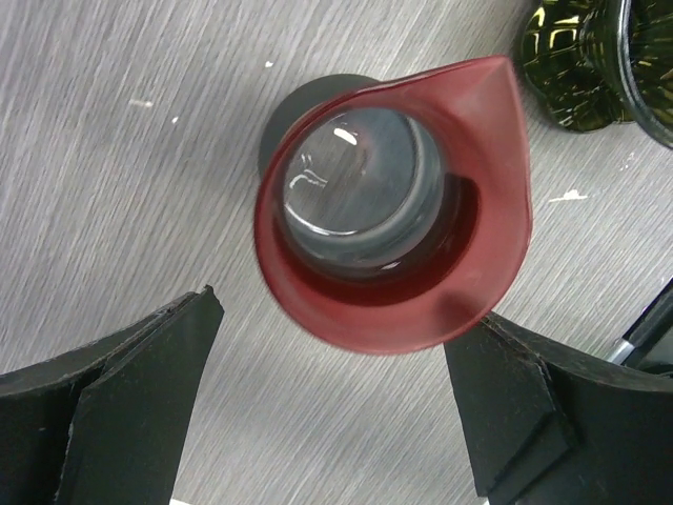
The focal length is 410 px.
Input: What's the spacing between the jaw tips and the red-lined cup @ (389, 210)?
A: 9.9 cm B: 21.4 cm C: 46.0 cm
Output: A: 9.9 cm
